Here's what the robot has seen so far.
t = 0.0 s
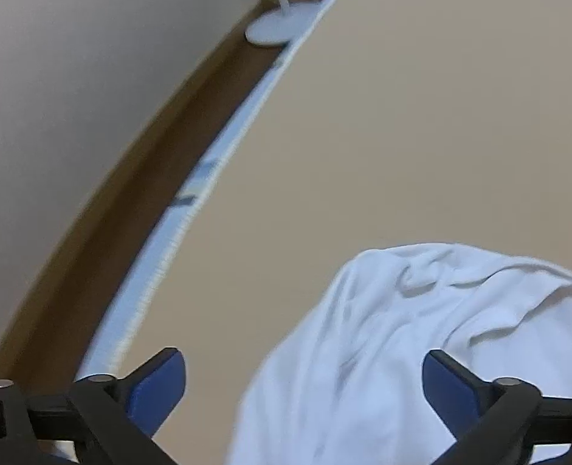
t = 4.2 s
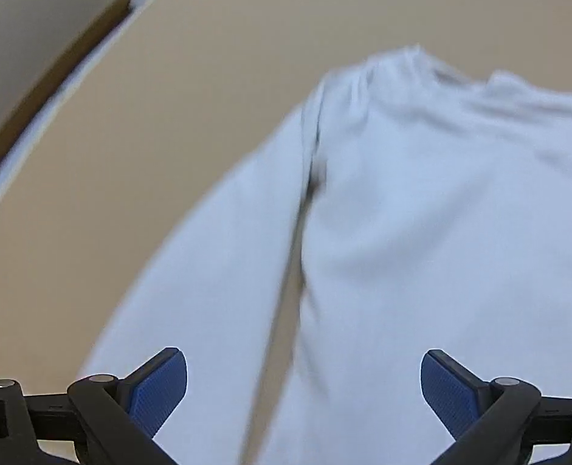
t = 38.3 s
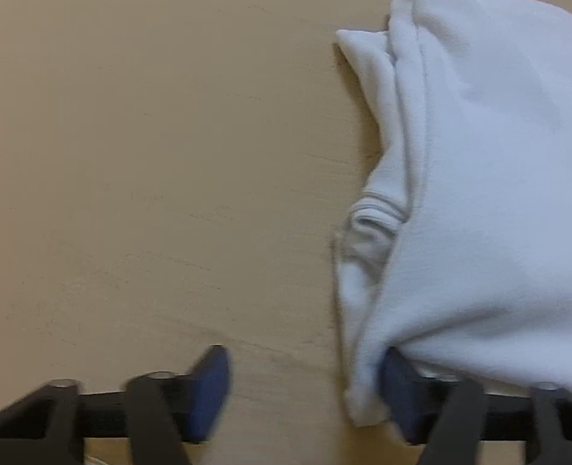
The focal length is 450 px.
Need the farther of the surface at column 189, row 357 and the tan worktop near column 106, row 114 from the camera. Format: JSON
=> {"value": "tan worktop near column 106, row 114"}
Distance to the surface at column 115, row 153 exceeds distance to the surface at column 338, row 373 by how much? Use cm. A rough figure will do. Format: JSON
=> {"value_cm": 4}
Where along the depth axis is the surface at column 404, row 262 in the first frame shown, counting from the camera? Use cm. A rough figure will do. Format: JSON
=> {"value_cm": 32}
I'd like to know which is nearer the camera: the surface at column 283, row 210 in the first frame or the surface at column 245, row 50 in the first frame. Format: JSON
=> {"value": "surface at column 283, row 210 in the first frame"}
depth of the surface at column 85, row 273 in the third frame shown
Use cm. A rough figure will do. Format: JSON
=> {"value_cm": 19}
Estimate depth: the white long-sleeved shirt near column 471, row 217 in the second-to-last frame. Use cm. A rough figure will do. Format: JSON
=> {"value_cm": 32}
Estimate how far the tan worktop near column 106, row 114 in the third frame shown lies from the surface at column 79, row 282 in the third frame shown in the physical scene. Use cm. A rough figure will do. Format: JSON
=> {"value_cm": 9}
